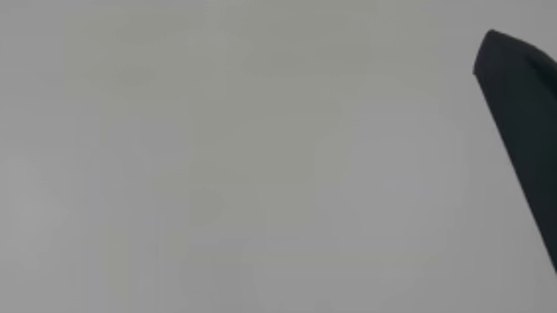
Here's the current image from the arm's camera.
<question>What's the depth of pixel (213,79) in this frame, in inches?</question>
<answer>12.7 inches.</answer>
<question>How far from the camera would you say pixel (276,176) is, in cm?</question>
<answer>28.8 centimeters.</answer>
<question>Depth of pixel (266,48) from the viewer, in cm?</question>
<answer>34.1 centimeters.</answer>
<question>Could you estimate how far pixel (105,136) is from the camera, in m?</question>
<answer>0.293 meters.</answer>
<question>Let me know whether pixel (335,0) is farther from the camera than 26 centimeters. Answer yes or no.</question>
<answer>Yes.</answer>
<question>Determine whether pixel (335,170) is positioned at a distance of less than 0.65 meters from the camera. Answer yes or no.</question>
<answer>Yes.</answer>
